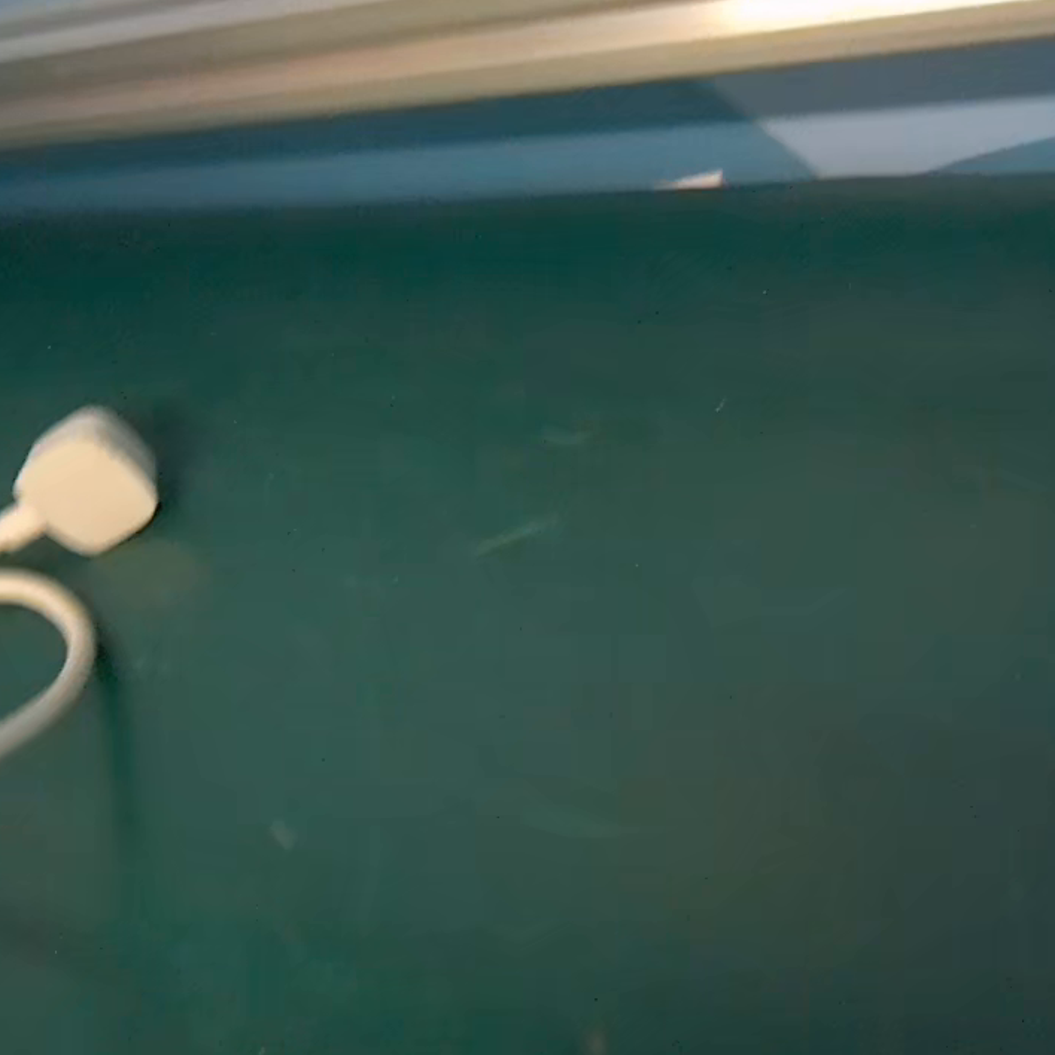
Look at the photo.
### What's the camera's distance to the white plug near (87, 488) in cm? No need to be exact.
30 centimeters

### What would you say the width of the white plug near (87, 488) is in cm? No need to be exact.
4 centimeters

